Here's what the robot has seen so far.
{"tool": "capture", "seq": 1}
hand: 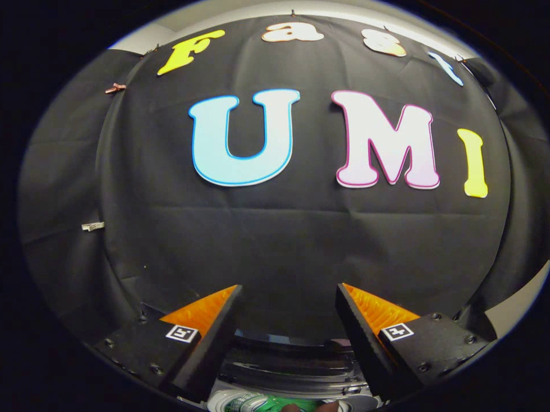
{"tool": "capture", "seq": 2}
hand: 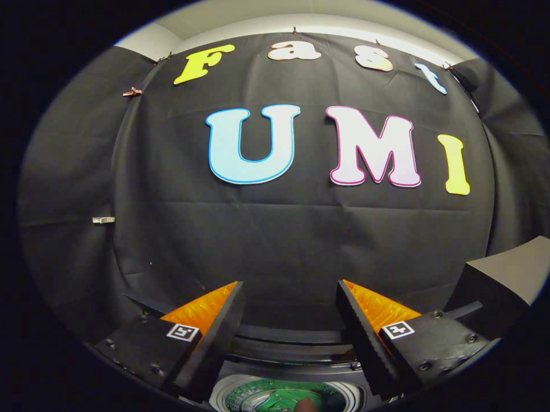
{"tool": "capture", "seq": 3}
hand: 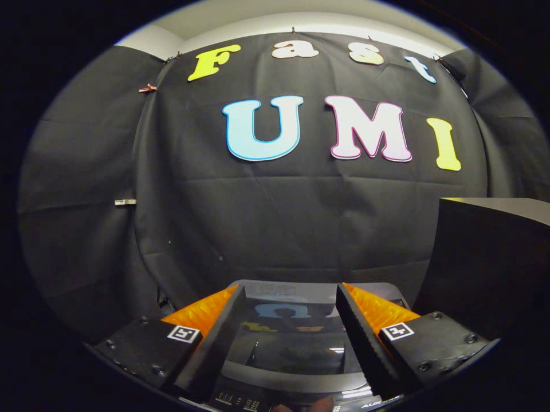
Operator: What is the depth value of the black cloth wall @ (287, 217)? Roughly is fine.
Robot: About 0.67 meters.
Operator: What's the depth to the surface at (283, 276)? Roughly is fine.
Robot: About 0.69 meters.
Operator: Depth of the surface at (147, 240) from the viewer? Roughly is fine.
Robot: About 0.76 meters.
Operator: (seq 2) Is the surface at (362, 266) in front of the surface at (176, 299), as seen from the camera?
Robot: Yes.
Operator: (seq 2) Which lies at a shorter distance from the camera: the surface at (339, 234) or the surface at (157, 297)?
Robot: The surface at (339, 234).
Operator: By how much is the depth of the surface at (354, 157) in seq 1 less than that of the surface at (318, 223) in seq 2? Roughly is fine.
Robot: 0.11 meters.
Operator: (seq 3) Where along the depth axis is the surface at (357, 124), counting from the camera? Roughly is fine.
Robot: About 0.61 meters.
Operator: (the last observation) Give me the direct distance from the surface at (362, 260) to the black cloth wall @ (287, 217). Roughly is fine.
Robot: About 0.35 meters.
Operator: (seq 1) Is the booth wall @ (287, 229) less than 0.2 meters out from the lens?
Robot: No.
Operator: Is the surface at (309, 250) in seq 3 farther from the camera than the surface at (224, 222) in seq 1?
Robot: Yes.
